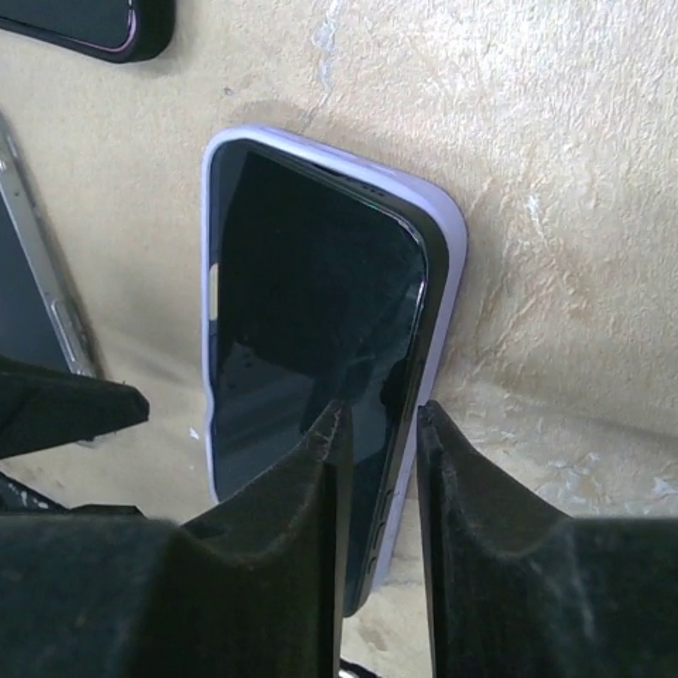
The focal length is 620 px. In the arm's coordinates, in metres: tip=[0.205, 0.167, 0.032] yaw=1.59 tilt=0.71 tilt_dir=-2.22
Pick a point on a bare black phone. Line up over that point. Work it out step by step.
Bare black phone: at (112, 28)
Spot straight below the gripper: (402, 397)
Offset right in the image ≈ -0.092 m
Offset up in the image ≈ 0.084 m
Image right, in the arm's axes = (cos(yaw), sin(yaw)) = (cos(1.59), sin(1.59)) = (-0.019, 1.000)
Image up, in the arm's axes = (-sin(yaw), cos(yaw)) = (-1.000, -0.019)
Move = offset right · image right + offset up · image up = -0.092 · (-0.019, 1.000) + 0.084 · (-1.000, -0.019) = (-0.082, -0.094) m
Goal = tip + move = (0.205, 0.167) + (-0.082, -0.094) = (0.123, 0.073) m
Length of the move = √((-0.082)² + (-0.094)²) = 0.125 m
Already lined up (within 0.02 m)? 0.125 ≥ 0.02, so no
